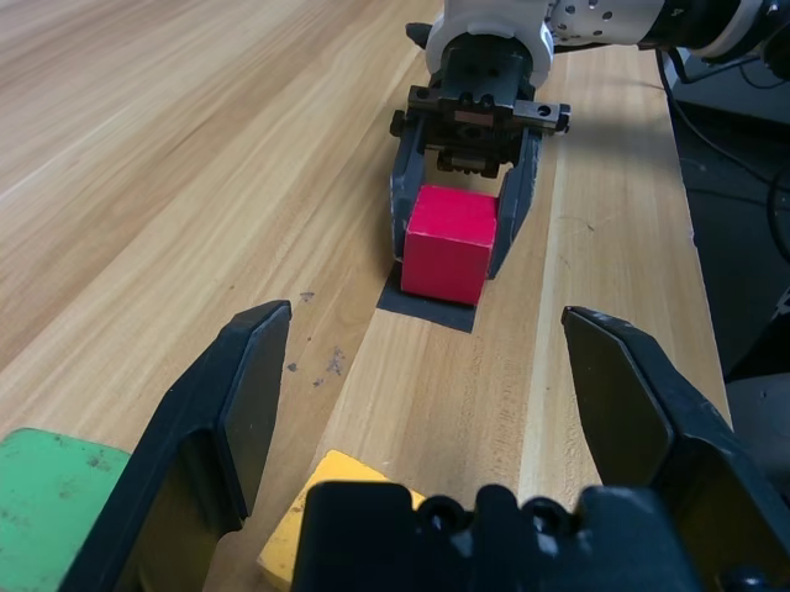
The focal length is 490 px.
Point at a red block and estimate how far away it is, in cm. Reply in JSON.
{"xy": [451, 231], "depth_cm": 22.5}
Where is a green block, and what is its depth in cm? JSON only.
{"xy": [58, 480], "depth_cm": 13.8}
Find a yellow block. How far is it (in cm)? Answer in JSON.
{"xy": [336, 468], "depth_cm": 15.0}
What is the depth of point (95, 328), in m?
0.222
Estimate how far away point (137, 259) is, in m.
0.253
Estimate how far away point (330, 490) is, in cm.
6.3
